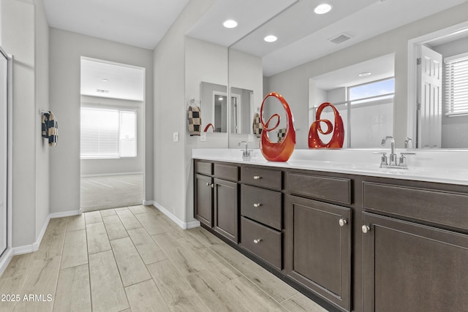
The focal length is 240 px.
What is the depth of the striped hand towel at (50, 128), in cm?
260.4
